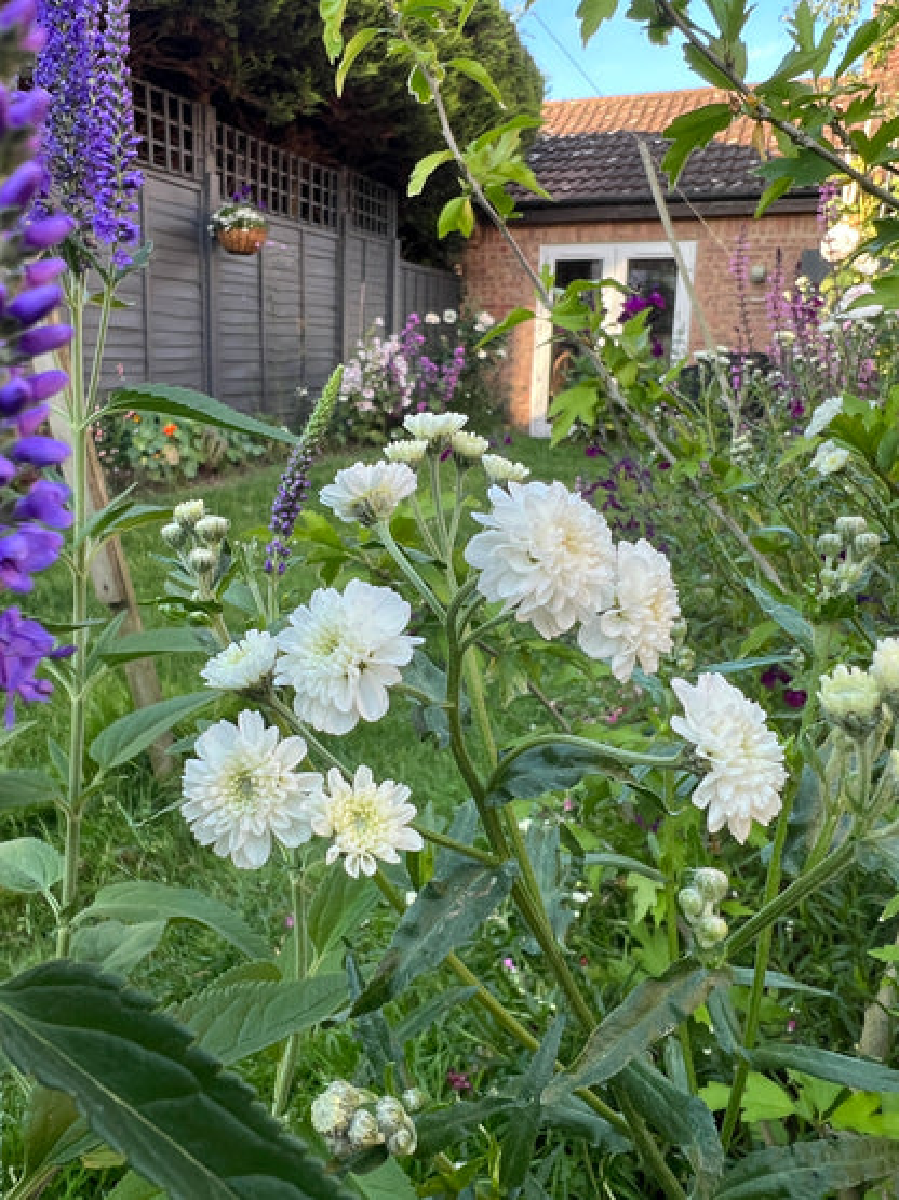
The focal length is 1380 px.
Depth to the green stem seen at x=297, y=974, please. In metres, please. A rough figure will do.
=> about 0.28 m
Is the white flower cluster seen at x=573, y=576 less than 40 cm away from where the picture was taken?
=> yes
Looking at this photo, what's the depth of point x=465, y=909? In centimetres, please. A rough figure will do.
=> about 26 cm
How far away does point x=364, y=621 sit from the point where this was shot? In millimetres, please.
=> about 261 mm
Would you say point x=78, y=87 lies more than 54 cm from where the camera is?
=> no
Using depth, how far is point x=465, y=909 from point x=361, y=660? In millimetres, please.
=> about 51 mm
